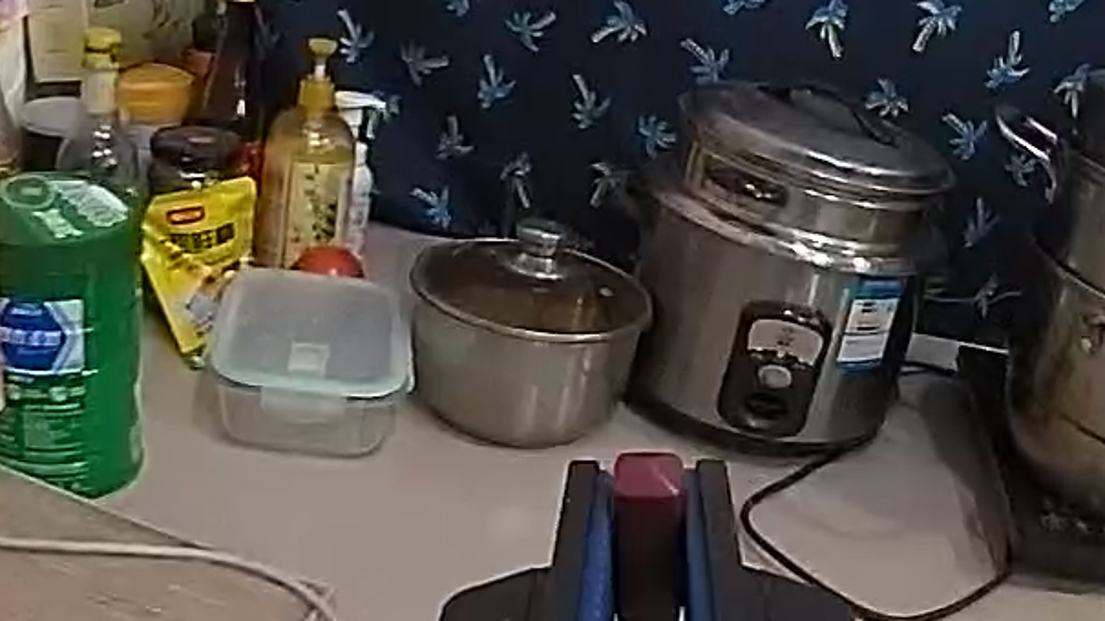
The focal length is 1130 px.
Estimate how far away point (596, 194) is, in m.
1.147
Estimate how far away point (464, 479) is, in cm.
78.0
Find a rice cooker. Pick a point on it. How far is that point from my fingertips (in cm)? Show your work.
Where the fingertips would meet: at (645, 490), depth ~ 13.1 cm
Rice cooker: at (789, 238), depth ~ 83.1 cm
Forward = object depth - fingertip depth = 83.1 - 13.1 = 70.0 cm
Right of the fingertips ~ 10.6 cm
Down from the fingertips ~ -0.4 cm
Straight-line distance = sqrt(forward**2 + right**2 + down**2) = sqrt(70.0**2 + 10.6**2 + (-0.4)**2) = 70.8 cm
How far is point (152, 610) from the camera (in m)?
0.534
